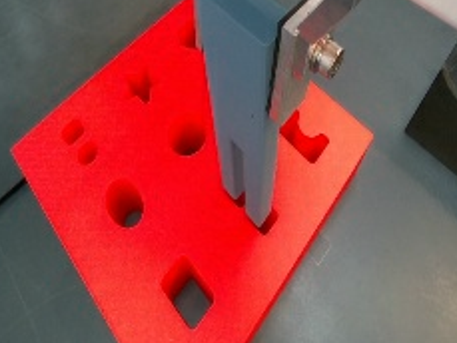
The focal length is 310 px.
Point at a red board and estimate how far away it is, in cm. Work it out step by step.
Position in the image: (90, 172)
Endpoints: (54, 111), (289, 276)
Apparent size = √((289 − 54)² + (276 − 111)²) = 287 px
Real size ≈ 23.4 cm
Depth = focal length × real size / apparent size = 310 × 23.4 / 287 = 25.3 cm
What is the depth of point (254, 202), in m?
0.20
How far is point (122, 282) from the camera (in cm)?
22.3
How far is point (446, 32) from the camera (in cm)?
39.3
